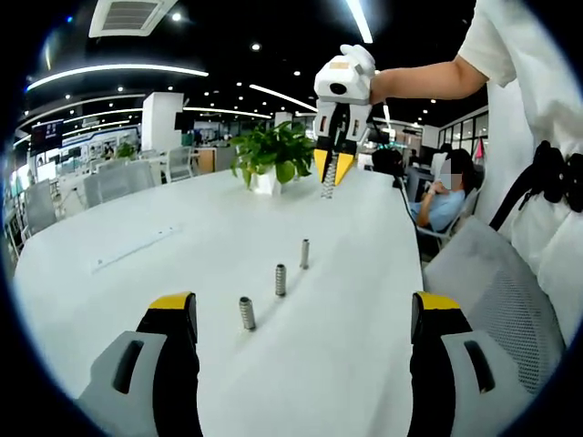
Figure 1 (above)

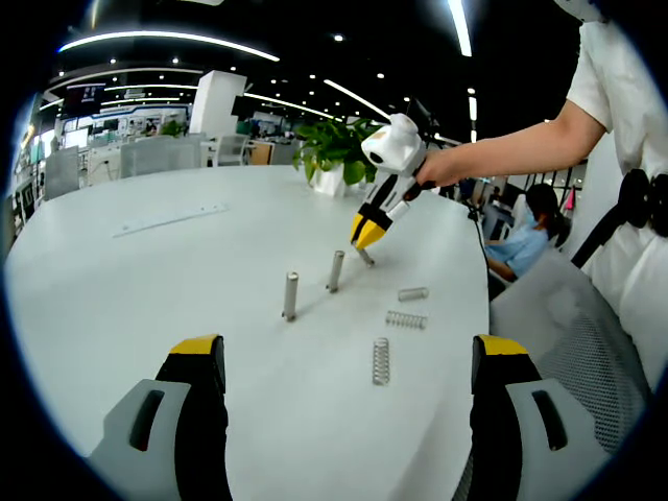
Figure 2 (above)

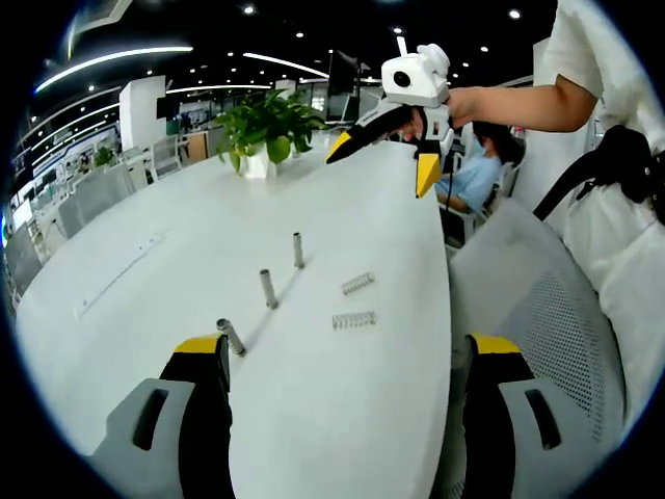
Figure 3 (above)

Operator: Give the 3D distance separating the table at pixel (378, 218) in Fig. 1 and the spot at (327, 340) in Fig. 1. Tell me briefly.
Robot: I get 19.1in.
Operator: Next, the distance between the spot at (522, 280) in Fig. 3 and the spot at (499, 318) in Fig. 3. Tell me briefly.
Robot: Just about 2.2in.
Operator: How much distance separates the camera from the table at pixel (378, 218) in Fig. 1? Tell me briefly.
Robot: I'd estimate 24.1in.
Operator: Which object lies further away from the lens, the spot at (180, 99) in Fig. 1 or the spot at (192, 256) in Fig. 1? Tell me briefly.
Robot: The farther one is the spot at (180, 99) in Fig. 1.
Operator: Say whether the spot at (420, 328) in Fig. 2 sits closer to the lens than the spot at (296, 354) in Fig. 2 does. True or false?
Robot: False
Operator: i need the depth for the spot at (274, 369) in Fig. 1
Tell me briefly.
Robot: Looks like 6.5in.
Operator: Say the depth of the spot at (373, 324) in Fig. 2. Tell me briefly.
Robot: Approximately 9.9in.
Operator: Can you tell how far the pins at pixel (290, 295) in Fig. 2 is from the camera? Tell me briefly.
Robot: Somewhere near 8.3in.
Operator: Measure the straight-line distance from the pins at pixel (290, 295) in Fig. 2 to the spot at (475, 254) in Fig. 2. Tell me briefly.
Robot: Estimated: 22.8in.
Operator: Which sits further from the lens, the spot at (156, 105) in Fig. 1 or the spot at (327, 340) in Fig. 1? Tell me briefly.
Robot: It's the spot at (156, 105) in Fig. 1.
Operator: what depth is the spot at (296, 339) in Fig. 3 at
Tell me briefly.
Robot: Its depth is about 9.1in.
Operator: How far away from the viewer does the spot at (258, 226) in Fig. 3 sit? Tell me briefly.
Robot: 16.9in.
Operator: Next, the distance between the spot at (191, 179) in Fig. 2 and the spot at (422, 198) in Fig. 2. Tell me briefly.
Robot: Looks like 47.3in.
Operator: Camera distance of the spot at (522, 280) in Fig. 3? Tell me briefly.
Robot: The spot at (522, 280) in Fig. 3 sits about 8.1in away.
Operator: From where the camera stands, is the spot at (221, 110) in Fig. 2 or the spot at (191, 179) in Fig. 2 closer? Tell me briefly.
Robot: The spot at (191, 179) in Fig. 2 is the nearer one.
